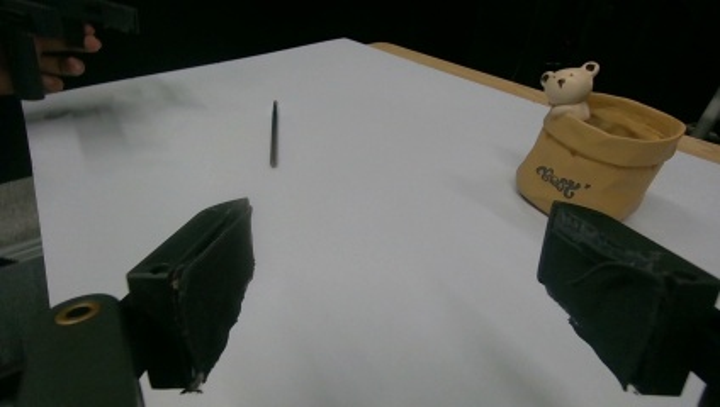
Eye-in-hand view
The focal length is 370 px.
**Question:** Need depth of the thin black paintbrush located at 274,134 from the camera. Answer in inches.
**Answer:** 15.0 in.

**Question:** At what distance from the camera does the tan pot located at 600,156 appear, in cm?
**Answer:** 23.0 cm.

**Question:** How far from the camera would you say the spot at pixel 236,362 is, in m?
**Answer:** 0.190 m.

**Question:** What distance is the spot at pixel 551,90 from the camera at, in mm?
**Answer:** 246 mm.

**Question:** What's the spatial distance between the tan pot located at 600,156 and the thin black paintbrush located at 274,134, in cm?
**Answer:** 28.6 cm.

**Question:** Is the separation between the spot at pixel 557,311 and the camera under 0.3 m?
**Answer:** Yes.

